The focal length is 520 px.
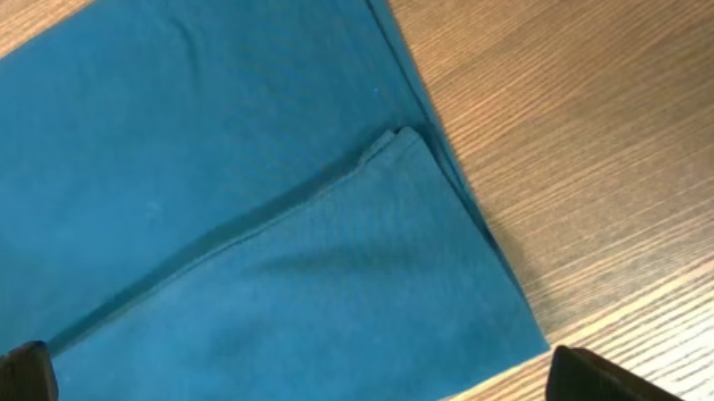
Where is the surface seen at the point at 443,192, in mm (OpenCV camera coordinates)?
(52, -5, 321)

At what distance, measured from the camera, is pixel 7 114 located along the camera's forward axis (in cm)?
34.9

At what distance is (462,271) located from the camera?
0.320m

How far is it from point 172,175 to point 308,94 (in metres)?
0.107

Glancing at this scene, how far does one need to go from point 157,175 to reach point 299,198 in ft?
0.326

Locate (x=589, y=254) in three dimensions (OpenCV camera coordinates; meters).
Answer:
(0.137, 0.032, 0.318)

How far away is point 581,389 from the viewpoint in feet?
0.293

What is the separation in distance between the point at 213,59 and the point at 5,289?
222mm

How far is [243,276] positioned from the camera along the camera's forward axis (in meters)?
0.333

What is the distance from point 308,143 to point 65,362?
227 mm

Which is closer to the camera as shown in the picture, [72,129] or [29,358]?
[29,358]

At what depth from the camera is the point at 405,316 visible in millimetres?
324

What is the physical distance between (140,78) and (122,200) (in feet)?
0.280

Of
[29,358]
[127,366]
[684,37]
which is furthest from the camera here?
[127,366]

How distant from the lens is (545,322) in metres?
0.320

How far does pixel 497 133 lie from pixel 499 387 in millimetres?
154

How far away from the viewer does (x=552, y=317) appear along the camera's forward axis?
0.320 m

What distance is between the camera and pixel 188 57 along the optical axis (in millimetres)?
338

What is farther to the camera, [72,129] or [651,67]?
[72,129]

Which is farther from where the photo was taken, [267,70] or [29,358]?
[267,70]

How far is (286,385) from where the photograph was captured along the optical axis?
33.1 cm

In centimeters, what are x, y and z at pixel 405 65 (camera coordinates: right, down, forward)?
(3.0, -8.5, 32.5)

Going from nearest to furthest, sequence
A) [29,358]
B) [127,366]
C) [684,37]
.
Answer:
1. [29,358]
2. [684,37]
3. [127,366]
